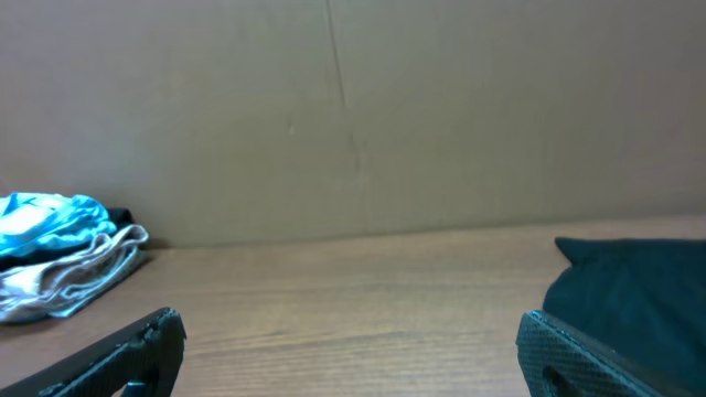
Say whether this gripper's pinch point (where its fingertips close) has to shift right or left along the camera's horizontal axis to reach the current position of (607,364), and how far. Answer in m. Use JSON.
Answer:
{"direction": "right", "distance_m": 0.046}

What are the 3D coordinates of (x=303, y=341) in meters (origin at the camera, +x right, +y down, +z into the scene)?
(-0.059, 0.184, 0.455)

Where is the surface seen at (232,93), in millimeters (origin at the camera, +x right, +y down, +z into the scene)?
(-198, -175, 600)

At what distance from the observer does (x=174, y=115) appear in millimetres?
638

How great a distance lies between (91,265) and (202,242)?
0.202 meters

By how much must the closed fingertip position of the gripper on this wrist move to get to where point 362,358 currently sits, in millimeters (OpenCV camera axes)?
(15, 152, 318)

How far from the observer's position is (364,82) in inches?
22.03

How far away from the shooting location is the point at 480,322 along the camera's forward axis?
17.00 inches

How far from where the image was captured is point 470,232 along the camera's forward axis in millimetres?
634

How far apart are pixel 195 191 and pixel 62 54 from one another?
0.323 m

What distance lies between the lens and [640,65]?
49.5cm

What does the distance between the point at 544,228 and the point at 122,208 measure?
0.827 meters

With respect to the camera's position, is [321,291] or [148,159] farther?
[148,159]

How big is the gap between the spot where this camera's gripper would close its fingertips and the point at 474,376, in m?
0.333

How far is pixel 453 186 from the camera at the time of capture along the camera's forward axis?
0.619 m

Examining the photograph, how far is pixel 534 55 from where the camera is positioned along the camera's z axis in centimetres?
50.8

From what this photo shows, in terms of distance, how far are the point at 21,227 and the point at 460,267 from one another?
700 millimetres

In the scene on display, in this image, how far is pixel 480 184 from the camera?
60.9cm

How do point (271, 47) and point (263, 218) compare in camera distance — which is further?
point (263, 218)

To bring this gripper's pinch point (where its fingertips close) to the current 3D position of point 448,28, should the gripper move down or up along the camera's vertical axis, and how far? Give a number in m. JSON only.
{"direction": "up", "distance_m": 0.276}

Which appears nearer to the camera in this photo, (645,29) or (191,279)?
(645,29)

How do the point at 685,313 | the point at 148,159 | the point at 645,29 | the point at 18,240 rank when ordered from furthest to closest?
the point at 148,159 → the point at 18,240 → the point at 645,29 → the point at 685,313

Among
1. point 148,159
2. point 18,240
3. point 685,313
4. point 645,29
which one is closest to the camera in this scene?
point 685,313

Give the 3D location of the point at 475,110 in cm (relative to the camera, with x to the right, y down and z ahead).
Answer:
(19.6, -13.4, 55.6)

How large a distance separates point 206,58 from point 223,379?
0.477 m

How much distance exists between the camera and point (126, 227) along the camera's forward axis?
0.700 metres

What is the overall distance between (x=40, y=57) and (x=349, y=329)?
0.715 m
